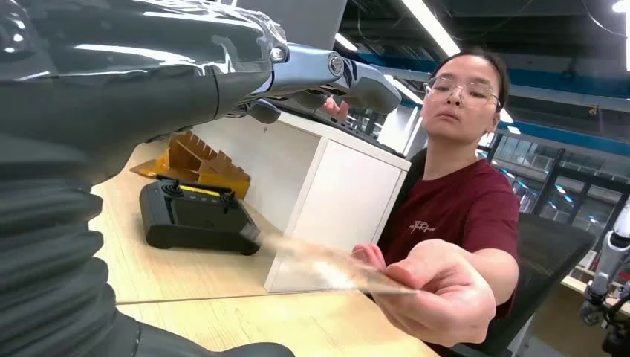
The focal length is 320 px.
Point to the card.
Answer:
[334, 271]

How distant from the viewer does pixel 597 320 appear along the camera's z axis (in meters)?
1.586
